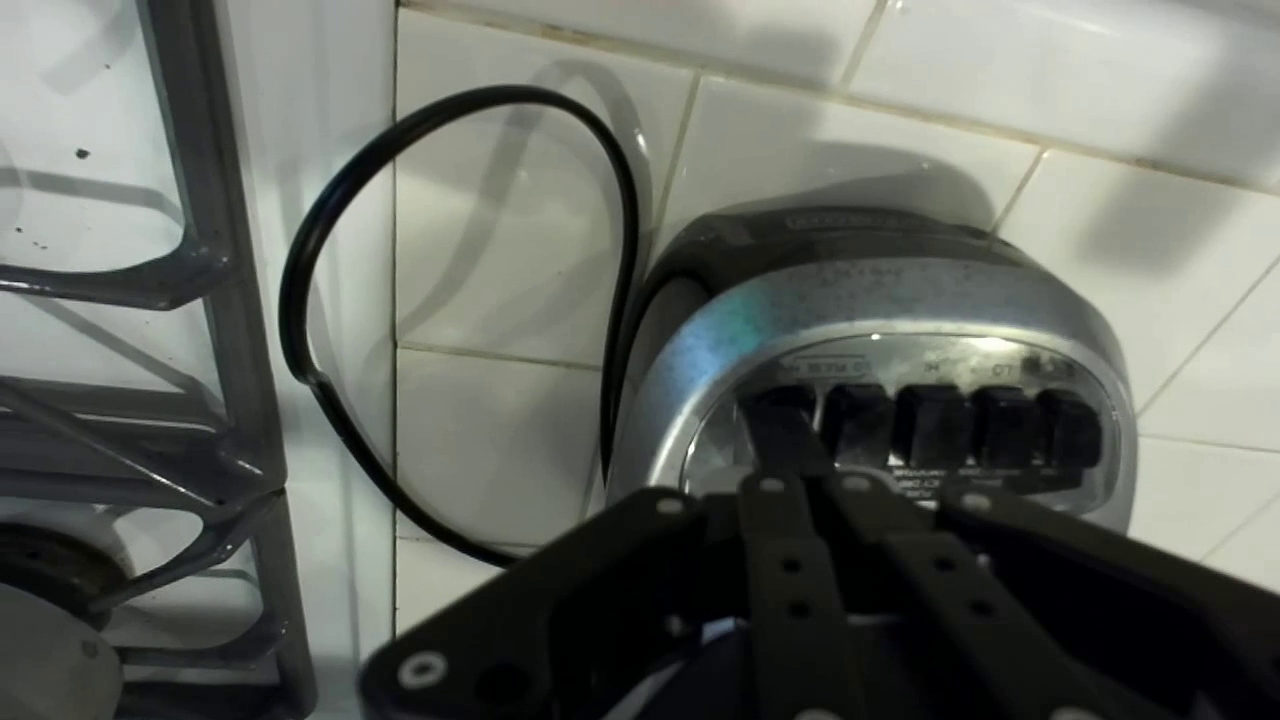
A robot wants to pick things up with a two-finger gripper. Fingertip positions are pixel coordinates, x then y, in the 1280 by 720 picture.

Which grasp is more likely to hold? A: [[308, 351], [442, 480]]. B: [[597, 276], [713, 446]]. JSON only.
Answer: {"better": "B", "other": "finger_hits_object"}

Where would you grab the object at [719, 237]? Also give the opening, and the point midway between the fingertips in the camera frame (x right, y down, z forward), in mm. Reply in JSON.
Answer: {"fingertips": [[618, 275], [733, 430]], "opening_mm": 65, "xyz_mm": [10, -1, 195]}

